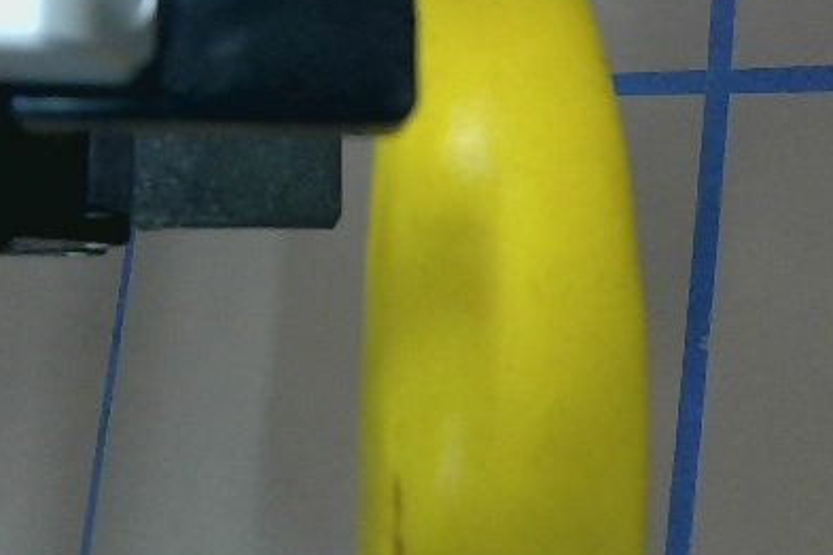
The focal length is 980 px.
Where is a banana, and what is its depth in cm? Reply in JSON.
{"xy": [501, 526], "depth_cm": 12.4}
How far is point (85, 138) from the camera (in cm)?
13.6
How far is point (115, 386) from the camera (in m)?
0.639
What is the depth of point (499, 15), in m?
0.148
